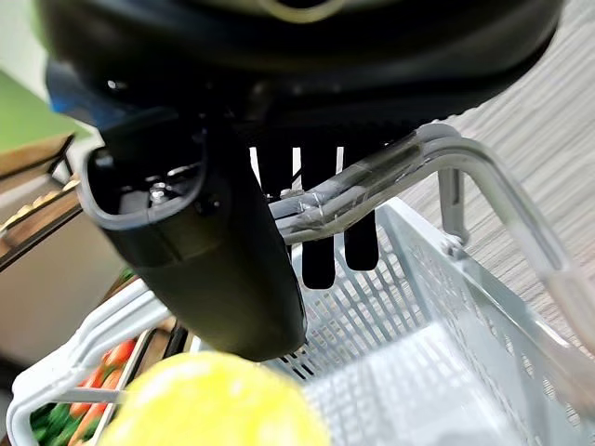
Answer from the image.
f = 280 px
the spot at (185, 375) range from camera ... 92 millimetres
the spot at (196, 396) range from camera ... 89 millimetres
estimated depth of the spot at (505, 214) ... 98 millimetres
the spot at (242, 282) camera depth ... 63 millimetres
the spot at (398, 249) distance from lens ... 337 millimetres
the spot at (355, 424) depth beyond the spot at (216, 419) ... 252 millimetres
